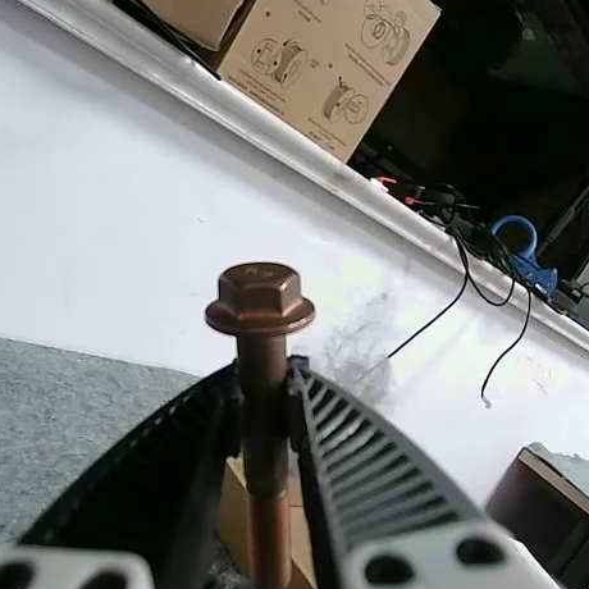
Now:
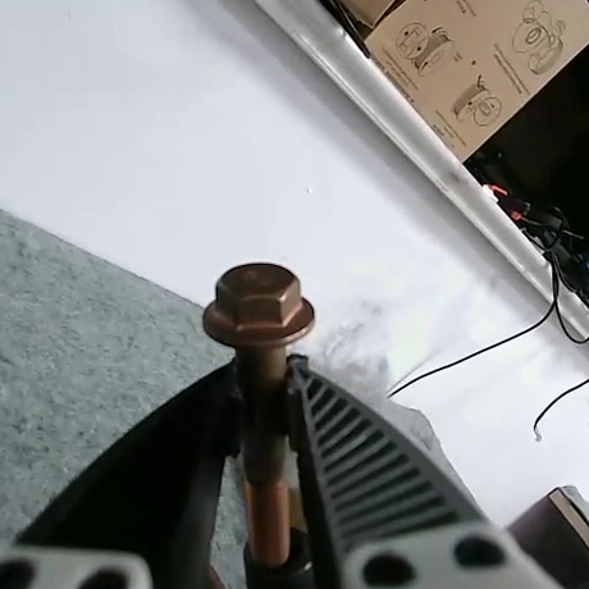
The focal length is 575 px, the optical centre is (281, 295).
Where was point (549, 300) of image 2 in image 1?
[462, 271]
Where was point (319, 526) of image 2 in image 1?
on the gripper
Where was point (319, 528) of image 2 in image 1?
on the gripper
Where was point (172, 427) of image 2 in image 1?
on the gripper
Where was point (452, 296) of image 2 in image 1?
[373, 289]
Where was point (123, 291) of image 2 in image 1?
[30, 366]
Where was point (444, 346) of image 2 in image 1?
[380, 339]
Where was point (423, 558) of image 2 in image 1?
on the gripper
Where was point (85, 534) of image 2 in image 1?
on the gripper
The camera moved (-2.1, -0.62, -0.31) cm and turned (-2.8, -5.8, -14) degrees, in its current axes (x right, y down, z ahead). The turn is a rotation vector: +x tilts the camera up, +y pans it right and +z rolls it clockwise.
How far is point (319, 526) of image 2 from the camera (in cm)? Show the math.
Same point in image 1: it moves with the camera, so can't triangulate
Depth: about 9.0 cm
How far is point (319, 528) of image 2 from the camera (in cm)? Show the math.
Same point in image 1: it moves with the camera, so can't triangulate
Depth: about 9.0 cm
